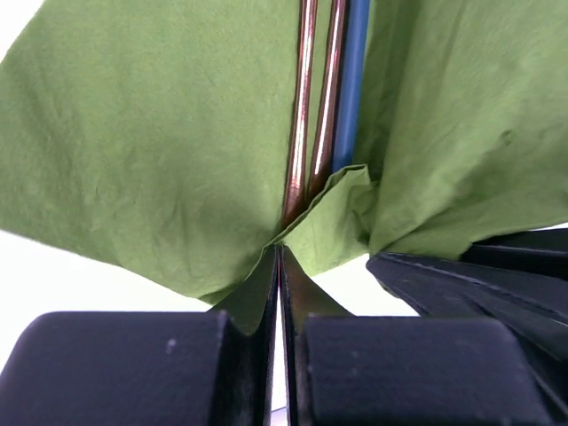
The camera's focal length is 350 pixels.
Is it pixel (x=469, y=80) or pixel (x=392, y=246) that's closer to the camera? pixel (x=469, y=80)
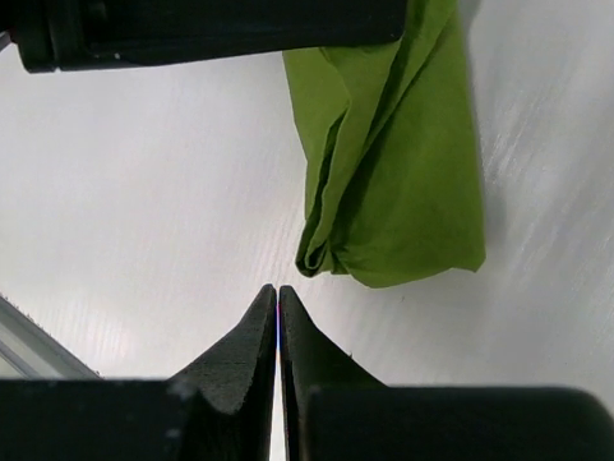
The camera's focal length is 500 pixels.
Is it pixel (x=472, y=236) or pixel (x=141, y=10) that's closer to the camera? pixel (x=141, y=10)
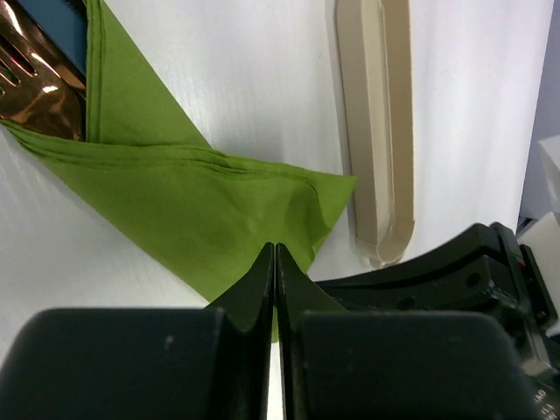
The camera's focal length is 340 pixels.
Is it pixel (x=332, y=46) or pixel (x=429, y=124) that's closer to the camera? pixel (x=332, y=46)
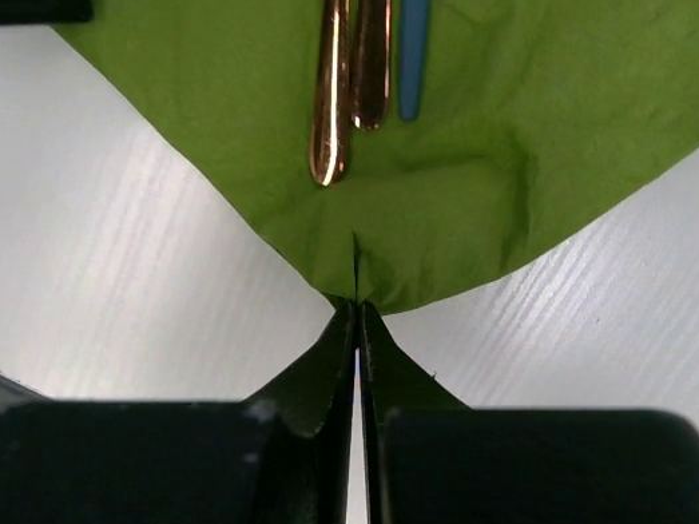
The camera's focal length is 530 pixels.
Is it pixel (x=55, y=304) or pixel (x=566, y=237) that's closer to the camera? pixel (x=566, y=237)
